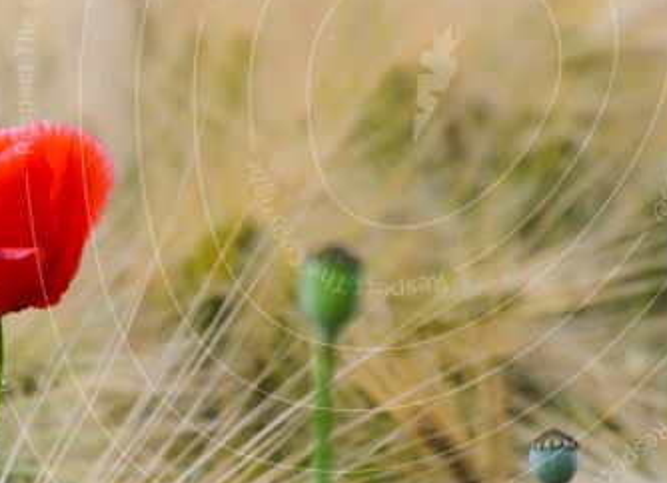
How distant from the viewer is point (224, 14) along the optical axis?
81 centimetres

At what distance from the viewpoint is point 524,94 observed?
792 mm

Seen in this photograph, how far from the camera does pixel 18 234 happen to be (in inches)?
21.5

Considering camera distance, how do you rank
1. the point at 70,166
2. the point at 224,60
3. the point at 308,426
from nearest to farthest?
the point at 70,166, the point at 308,426, the point at 224,60

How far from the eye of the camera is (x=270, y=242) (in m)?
0.70

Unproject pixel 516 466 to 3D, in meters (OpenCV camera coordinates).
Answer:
(0.07, 0.09, 0.66)

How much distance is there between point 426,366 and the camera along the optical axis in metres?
0.67

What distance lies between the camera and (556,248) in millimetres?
734

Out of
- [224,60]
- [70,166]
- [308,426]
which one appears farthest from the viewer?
[224,60]

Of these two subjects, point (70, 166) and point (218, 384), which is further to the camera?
point (218, 384)

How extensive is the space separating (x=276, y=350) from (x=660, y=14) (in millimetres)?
267

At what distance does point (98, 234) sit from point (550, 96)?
0.72 ft

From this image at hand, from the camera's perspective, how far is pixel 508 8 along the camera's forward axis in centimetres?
84

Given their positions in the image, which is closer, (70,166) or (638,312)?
(70,166)

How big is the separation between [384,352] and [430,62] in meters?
0.17

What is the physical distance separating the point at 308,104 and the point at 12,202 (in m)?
0.25

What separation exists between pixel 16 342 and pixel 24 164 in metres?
0.17

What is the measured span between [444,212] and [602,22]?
15 cm

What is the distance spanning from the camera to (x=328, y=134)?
76 centimetres

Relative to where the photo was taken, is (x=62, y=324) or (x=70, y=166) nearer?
(x=70, y=166)

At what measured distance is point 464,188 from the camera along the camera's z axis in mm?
753

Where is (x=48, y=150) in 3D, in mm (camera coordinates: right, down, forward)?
(-89, -29, 543)

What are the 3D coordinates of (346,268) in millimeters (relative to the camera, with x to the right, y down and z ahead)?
(3, 7, 437)
